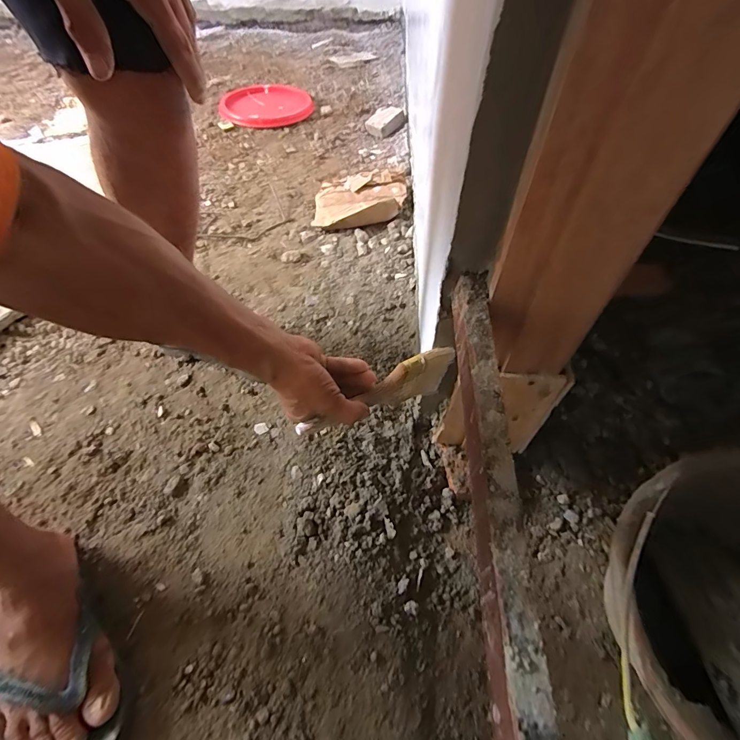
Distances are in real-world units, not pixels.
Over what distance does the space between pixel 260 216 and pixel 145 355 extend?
46.2 centimetres

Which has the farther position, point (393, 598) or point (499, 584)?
point (393, 598)

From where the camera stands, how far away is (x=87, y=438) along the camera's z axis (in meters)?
0.623

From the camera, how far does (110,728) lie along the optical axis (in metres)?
0.397

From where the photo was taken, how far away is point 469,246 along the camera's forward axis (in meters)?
0.353

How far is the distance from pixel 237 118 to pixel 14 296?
1271mm

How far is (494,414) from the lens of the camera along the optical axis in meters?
0.301

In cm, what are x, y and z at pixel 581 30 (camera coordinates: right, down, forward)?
(11.6, -18.7, 21.5)

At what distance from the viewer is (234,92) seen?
4.472 feet

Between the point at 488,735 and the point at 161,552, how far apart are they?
1.474ft

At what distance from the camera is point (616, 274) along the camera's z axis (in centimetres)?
31.0

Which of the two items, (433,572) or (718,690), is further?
(433,572)

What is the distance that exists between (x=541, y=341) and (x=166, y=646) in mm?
548

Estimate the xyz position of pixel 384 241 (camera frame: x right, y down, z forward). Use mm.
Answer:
(32, -287, 876)

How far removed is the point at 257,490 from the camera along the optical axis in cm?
57.3

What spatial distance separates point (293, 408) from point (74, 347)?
1.851 feet

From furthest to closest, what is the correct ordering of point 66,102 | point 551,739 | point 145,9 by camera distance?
point 66,102
point 145,9
point 551,739

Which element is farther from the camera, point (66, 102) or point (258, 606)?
point (66, 102)

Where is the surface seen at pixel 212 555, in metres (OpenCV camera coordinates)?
(-0.210, 0.247, 0.523)

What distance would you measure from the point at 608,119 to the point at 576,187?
4.4 cm

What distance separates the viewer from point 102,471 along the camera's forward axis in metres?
0.593

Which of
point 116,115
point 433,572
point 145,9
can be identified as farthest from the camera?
point 433,572

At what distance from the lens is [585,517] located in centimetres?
54.9
